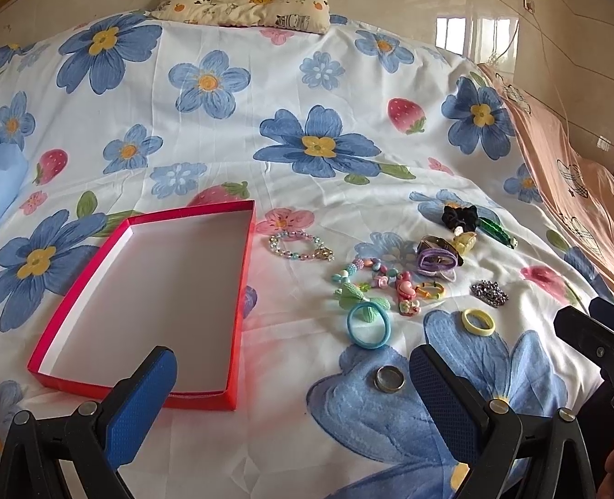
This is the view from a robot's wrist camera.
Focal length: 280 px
In this picture, how far from the camera is the spot at pixel <294, 450>?
a. 3.6 inches
b. 5.4 inches

b.

In this picture, how far from the camera is the spot at pixel <170, 217>?
a. 25.6 inches
b. 15.2 inches

b.

In this picture, how far from the camera is the spot at pixel <294, 129>?
a. 163.7 inches
b. 86.6 inches
c. 45.8 inches
d. 24.2 inches

d.

In this picture, how far from the camera is the spot at pixel <464, 306>?
a. 17.1 inches
b. 10.4 inches

b.

In this picture, how far from the camera is the spot at pixel <391, 325>?
a. 5.4 inches
b. 9.4 inches

b.

In this picture, how far from the camera is the spot at pixel <274, 101>?
a. 40.0 inches
b. 23.1 inches
c. 69.0 inches

b.

How far is the spot at pixel <170, 217> located from the spot at pixel <513, 165>?
a. 48.2 inches
b. 32.4 inches

b.

